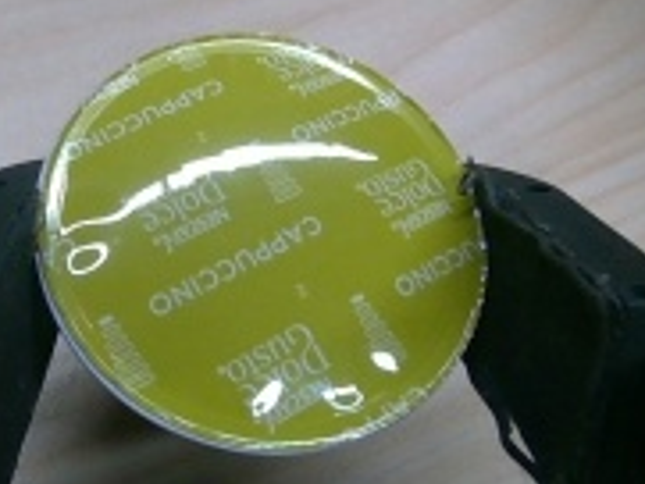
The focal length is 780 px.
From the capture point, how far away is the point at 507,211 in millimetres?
94

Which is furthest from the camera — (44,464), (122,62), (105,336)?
(122,62)

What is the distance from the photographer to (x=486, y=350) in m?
0.098

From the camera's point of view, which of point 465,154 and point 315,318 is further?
point 465,154

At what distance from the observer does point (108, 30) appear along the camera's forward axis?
6.09 inches

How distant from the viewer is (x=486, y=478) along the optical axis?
0.134m

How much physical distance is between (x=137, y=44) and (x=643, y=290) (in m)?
0.112

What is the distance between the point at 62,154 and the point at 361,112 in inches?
1.48

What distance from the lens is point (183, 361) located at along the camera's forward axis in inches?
3.22

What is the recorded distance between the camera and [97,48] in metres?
0.152

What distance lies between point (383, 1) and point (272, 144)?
9.6cm

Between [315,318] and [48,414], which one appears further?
[48,414]

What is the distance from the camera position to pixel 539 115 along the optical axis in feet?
0.565

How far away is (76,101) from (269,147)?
0.224ft

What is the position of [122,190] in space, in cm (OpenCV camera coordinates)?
(-2.3, -0.6, 8.7)

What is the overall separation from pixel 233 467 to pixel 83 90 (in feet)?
0.252

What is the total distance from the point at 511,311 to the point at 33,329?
54 mm

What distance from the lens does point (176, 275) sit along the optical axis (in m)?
0.085

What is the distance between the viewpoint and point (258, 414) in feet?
0.268

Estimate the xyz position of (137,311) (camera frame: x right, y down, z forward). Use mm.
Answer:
(-20, 8, 83)

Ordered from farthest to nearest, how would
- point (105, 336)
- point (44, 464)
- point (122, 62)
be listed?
point (122, 62) > point (44, 464) > point (105, 336)

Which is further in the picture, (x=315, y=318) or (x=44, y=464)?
(x=44, y=464)

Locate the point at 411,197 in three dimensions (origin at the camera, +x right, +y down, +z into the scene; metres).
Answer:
(0.010, -0.005, 0.096)
